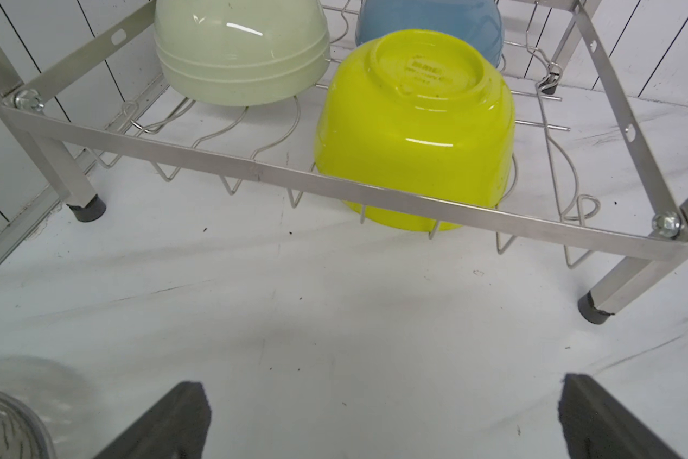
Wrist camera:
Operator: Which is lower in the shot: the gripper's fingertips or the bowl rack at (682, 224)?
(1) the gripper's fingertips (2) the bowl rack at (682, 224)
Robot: 1
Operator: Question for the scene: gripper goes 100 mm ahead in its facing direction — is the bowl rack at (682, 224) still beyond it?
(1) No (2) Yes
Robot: 1
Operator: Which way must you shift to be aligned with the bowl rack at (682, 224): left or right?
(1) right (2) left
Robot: 1
